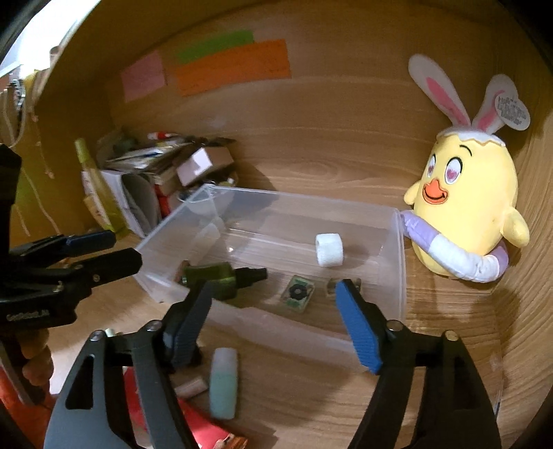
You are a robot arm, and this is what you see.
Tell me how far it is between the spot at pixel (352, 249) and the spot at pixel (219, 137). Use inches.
11.3 in.
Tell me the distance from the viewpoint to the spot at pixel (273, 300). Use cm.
22.7 cm.
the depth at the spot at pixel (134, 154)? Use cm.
30.9 cm.
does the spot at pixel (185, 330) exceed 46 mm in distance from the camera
Yes.
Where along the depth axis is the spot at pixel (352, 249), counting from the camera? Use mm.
264 mm.
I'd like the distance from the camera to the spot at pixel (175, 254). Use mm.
248 mm.
